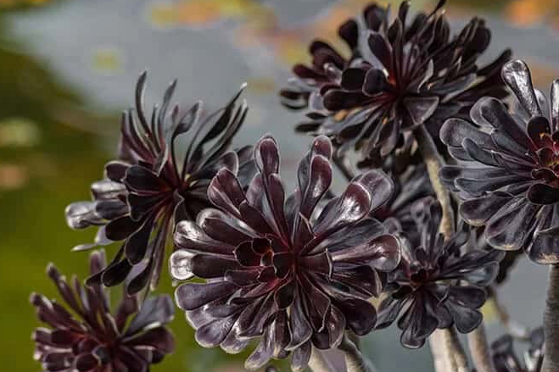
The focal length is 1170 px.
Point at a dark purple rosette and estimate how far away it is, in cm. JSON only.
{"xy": [284, 258], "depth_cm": 76.6}
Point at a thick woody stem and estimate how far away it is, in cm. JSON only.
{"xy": [450, 335], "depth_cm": 89.7}
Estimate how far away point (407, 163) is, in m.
0.957
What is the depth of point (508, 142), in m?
0.800
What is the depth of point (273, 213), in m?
0.784
